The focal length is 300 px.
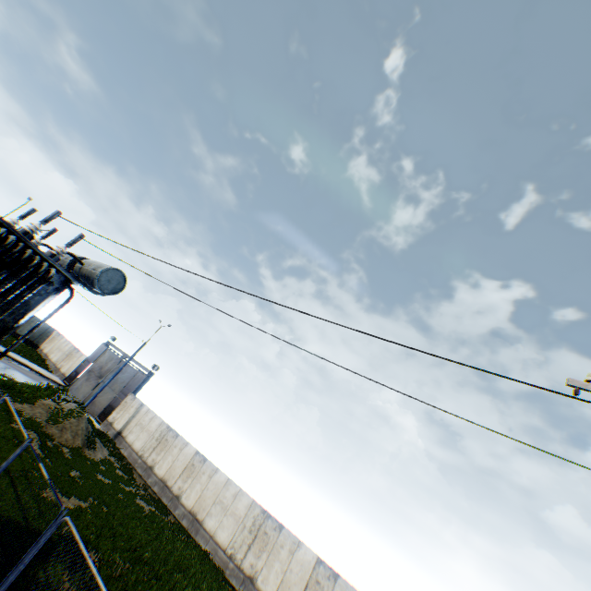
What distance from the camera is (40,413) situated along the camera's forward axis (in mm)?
17828

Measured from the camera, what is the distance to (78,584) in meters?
9.14

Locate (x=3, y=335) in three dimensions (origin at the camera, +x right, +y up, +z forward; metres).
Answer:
(-6.98, -0.96, 7.05)

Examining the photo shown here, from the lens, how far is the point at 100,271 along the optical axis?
804 cm

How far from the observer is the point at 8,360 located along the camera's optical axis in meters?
27.6

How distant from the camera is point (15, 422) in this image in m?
15.3

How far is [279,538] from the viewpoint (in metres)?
16.8

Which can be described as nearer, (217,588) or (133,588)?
(133,588)

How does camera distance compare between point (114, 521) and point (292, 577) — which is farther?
point (292, 577)

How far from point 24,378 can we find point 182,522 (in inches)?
758

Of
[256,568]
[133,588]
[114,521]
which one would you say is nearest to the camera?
[133,588]

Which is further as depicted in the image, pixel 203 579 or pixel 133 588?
pixel 203 579

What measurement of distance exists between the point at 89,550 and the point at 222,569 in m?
8.13

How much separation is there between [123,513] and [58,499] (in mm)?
9333

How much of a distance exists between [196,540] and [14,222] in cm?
1969

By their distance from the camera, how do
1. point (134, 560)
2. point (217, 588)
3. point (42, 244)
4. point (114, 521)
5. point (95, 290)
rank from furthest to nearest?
point (217, 588), point (114, 521), point (134, 560), point (42, 244), point (95, 290)

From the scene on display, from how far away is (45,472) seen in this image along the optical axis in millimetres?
8648

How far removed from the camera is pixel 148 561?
40.5ft

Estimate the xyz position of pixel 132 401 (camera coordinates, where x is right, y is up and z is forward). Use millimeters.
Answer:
(-15340, -9952, 27812)

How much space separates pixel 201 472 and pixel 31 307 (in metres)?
18.2

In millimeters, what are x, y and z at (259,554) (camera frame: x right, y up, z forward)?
(-2046, -14532, 16578)

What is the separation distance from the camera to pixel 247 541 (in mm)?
17188

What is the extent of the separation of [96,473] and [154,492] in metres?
5.38
